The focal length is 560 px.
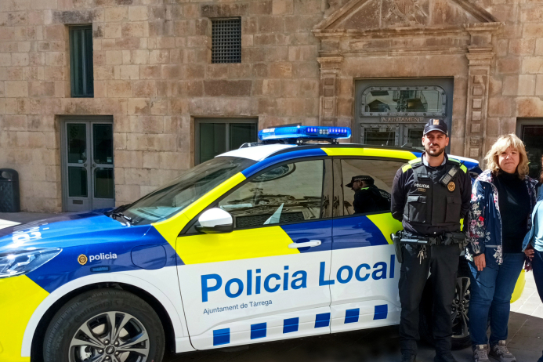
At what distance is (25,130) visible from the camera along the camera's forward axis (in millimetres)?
14467

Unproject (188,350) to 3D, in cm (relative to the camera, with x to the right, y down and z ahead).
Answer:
(-59, 120, 397)

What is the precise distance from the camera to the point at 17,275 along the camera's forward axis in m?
3.63

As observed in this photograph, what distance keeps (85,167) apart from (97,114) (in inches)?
54.3

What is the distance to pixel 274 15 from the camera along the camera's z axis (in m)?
12.2

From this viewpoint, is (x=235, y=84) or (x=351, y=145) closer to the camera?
(x=351, y=145)

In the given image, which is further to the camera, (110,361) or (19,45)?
(19,45)

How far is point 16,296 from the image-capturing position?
142 inches

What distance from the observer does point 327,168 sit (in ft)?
14.5

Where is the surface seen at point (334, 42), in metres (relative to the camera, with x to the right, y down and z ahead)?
(1.30, -2.85, 11.61)

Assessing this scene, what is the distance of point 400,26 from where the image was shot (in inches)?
433

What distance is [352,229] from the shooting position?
4.30m

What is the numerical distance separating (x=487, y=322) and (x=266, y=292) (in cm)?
187

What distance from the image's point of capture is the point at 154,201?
462 centimetres

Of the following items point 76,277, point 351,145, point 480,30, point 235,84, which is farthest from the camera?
point 235,84

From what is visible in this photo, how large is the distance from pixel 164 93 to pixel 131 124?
1117 millimetres

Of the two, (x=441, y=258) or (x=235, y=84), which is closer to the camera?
(x=441, y=258)

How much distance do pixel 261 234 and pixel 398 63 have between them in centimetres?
807

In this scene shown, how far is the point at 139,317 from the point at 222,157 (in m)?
1.68

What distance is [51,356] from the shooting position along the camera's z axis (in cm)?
363

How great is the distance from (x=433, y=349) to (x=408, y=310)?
79 cm

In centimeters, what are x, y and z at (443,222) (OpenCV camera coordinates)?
(130, 31, 410)

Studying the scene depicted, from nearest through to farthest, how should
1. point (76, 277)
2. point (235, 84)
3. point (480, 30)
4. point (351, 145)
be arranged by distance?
point (76, 277) < point (351, 145) < point (480, 30) < point (235, 84)
